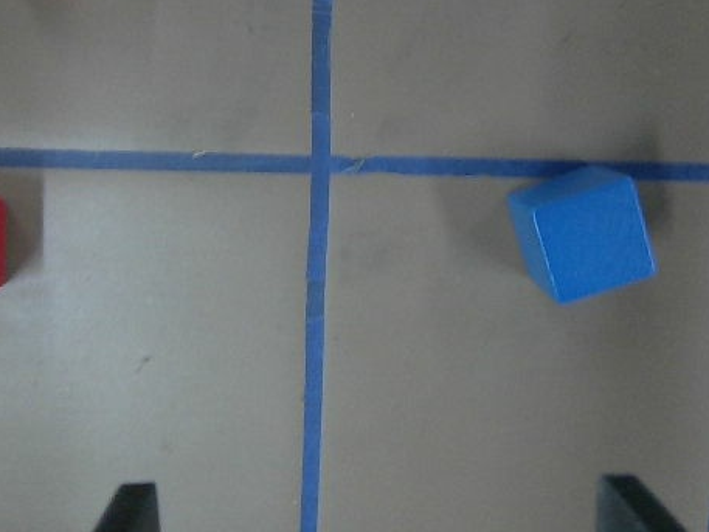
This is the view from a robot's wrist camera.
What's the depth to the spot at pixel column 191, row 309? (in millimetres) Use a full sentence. The camera sees the spot at pixel column 191, row 309 at a depth of 391 millimetres.
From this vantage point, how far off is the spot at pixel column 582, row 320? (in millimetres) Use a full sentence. In this image, the depth of the spot at pixel column 582, row 320 is roughly 401 millimetres.
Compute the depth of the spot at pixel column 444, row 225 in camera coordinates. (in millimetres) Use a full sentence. The spot at pixel column 444, row 225 lies at roughly 386 millimetres from the camera.
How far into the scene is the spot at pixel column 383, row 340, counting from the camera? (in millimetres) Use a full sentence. The camera is separated from the spot at pixel column 383, row 340 by 400 millimetres.
